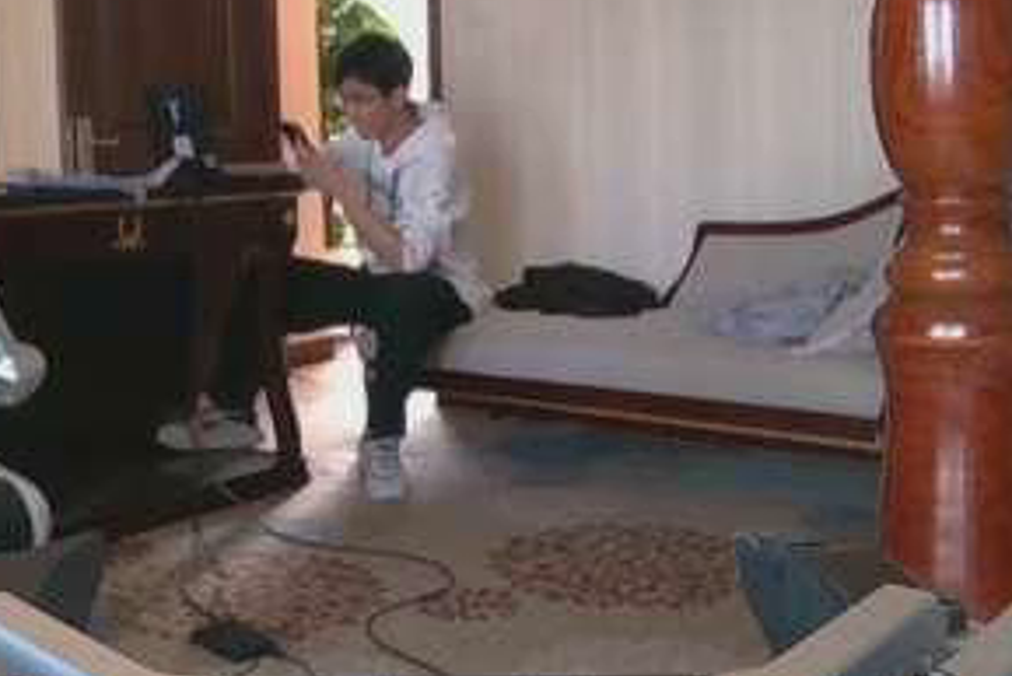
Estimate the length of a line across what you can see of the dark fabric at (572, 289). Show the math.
Real size ~ 42.9 cm
Edges: (514, 284), (657, 297)
Size in the image = sqrt((657 - 514)**2 + (297 - 284)**2) = 144 px
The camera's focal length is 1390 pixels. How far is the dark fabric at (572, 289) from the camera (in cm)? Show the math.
Depth = focal length * real size / size in the image = 1390 * 42.9 / 144 = 414.1 cm
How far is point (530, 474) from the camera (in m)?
3.683
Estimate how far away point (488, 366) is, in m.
3.645
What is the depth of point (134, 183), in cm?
324.4
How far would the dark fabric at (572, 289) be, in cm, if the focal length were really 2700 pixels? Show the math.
Depth = focal length * real size / size in the image = 2700 * 42.9 / 144 = 804.4 cm
